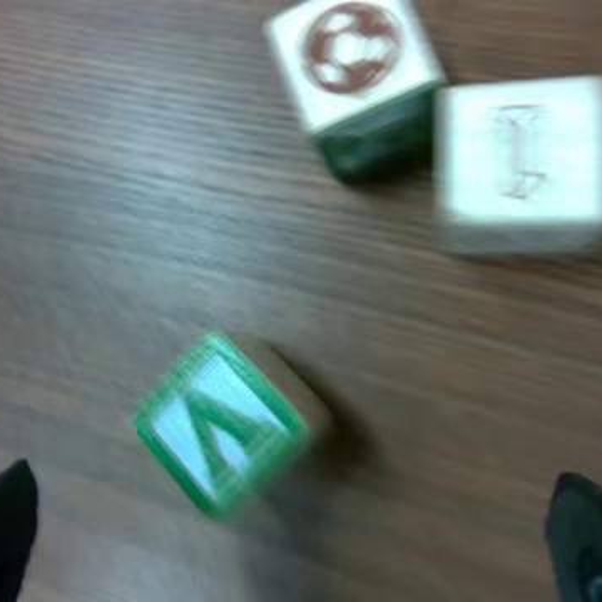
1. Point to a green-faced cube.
(x=223, y=417)
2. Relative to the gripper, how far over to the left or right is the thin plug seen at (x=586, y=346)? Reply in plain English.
I'd need a view that shows the thin plug, and this one doesn't.
